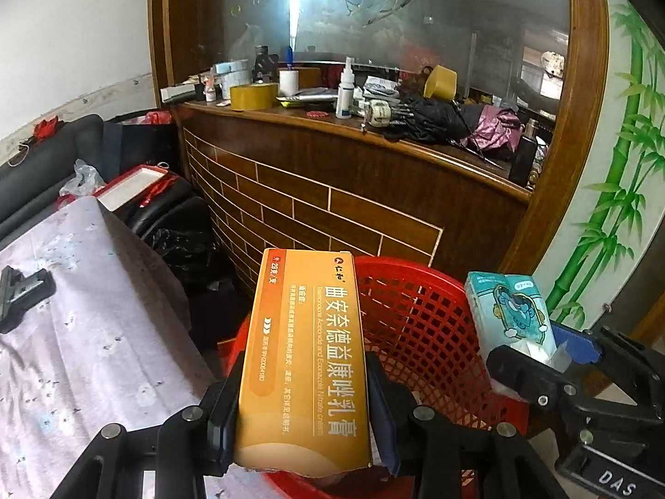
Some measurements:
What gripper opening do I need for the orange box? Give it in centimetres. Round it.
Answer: 4 centimeters
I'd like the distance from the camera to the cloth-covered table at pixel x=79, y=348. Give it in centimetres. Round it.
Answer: 20 centimeters
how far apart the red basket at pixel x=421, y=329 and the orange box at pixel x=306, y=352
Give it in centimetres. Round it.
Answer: 19 centimeters
